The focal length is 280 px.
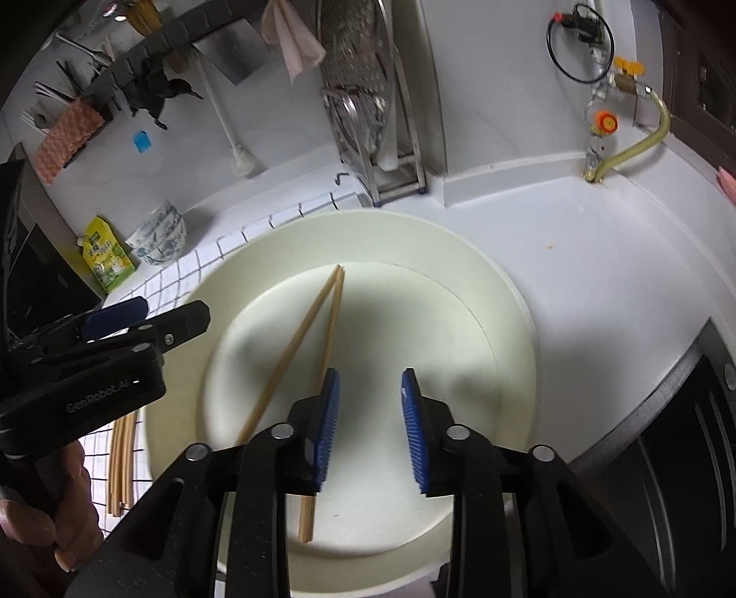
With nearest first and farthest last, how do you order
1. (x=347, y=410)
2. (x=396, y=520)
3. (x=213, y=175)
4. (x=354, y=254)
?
(x=396, y=520) → (x=347, y=410) → (x=354, y=254) → (x=213, y=175)

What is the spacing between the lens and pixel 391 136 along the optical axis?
260mm

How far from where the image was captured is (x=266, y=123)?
42.0cm

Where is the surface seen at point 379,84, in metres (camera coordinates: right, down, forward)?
(0.010, -0.231, 0.216)

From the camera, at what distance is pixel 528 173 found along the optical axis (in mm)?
337

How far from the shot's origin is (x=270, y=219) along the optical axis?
373 millimetres

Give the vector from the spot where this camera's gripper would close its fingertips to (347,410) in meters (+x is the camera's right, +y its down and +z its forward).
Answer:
(-0.016, 0.033, 0.068)

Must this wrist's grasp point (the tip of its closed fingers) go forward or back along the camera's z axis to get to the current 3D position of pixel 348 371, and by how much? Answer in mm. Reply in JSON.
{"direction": "forward", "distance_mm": 86}

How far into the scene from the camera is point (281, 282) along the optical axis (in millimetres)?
291

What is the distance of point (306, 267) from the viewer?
11.35 inches

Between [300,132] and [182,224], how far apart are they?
28.7 centimetres

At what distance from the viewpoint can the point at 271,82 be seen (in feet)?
1.172

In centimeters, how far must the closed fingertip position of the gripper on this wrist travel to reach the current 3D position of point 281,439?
6.2

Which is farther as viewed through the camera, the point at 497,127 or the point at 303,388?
the point at 497,127

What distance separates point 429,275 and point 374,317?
6.3 centimetres

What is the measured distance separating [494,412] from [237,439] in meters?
0.199

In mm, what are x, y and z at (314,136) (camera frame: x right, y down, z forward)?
(-107, -349, 471)

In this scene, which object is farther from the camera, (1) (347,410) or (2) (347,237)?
(2) (347,237)

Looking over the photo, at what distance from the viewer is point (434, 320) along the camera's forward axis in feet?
0.739

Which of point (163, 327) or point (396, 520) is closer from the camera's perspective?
point (163, 327)

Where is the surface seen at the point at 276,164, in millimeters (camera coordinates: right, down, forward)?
(-185, -299, 491)

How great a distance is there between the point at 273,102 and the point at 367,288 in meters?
0.425

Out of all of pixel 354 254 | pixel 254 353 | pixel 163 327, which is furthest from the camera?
pixel 354 254

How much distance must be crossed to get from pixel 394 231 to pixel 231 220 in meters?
0.392

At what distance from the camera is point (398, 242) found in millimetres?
248

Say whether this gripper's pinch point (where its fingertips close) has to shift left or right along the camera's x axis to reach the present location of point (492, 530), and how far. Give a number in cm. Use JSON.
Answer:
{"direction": "right", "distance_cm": 2.4}

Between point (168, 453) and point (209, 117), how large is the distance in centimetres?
53.5
